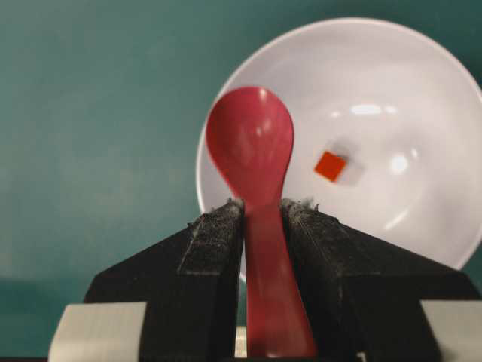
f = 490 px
- Depth of the red block located at (330, 165) from the viewer?
- Approx. 27 centimetres
- Give the 3D distance separating the red block located at (330, 165) and the bowl located at (422, 91).
- Approx. 6 centimetres
- What is the distance between the camera and the bowl located at (422, 91)?
- Approx. 26 centimetres
